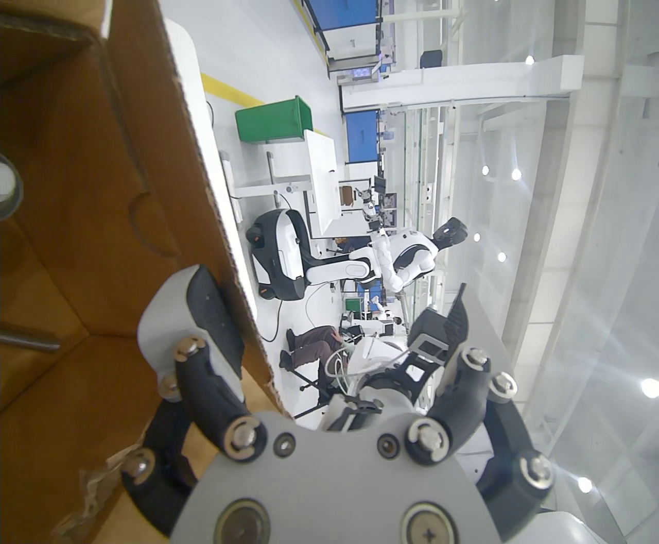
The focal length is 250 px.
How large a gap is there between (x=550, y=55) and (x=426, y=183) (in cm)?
315.5

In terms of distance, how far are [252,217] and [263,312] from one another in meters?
0.801

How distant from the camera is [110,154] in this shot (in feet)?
0.476

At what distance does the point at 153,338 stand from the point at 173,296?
15 mm

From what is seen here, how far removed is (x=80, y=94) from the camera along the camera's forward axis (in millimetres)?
129

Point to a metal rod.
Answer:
(26, 340)

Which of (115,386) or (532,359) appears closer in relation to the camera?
(115,386)

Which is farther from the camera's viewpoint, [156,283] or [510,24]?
[510,24]

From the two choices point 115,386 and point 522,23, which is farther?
point 522,23

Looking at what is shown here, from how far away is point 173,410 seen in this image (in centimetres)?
7.5

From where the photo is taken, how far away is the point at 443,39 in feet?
14.607

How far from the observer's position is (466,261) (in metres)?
6.119

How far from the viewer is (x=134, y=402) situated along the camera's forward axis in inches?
6.73

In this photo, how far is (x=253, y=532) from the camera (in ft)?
0.147

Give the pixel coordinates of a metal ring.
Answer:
[6,189]

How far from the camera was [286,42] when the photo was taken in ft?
8.592

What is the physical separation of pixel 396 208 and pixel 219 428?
6.681 m

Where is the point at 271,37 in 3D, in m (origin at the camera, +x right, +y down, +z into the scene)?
(-0.649, -2.284, 2.264)

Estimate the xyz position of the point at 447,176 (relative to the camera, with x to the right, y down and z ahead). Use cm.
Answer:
(256.6, -222.9, 568.6)
